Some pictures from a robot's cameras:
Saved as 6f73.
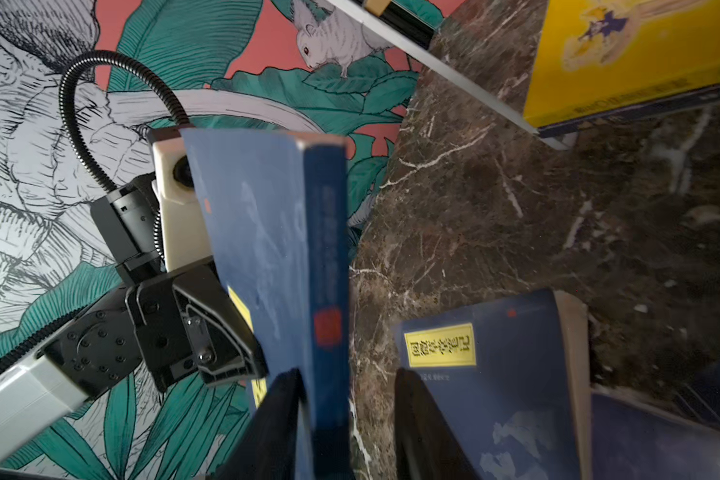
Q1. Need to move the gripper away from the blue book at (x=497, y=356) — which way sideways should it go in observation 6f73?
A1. Left.

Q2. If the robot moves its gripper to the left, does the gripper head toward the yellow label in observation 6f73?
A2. No.

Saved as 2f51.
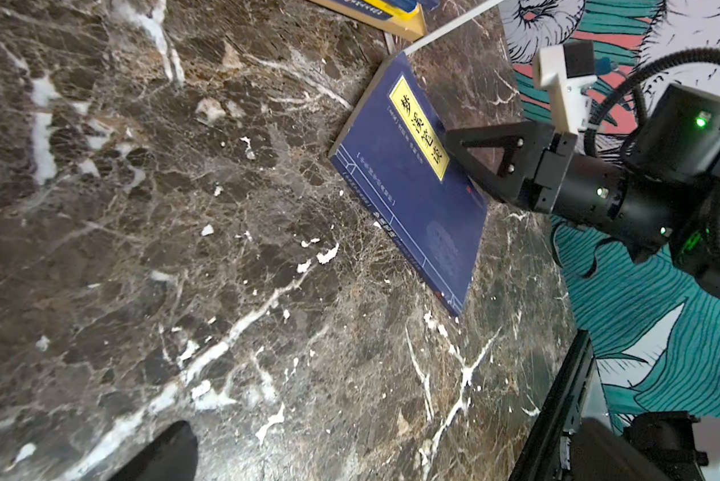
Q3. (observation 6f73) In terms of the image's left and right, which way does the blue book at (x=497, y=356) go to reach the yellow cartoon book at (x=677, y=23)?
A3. Right.

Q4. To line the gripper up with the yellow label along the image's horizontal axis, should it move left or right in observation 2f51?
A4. Right.

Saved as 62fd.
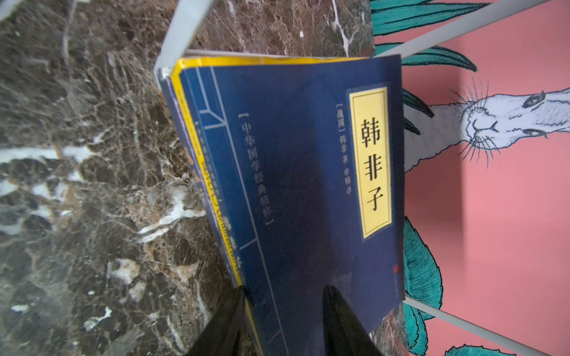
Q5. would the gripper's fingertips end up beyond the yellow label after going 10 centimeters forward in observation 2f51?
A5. No.

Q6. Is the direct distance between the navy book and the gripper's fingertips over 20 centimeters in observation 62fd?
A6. No.

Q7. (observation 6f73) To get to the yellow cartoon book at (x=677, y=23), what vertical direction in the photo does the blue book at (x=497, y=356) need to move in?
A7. Up.

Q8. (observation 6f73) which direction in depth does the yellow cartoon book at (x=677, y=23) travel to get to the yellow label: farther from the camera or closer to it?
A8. Farther.

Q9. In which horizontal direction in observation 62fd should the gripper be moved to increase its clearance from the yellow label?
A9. Left.

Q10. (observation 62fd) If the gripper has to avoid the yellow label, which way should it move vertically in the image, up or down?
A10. Down.

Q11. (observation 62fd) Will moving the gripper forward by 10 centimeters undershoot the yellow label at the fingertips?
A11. No.

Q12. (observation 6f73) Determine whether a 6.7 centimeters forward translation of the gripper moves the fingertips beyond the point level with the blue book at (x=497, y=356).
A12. No.

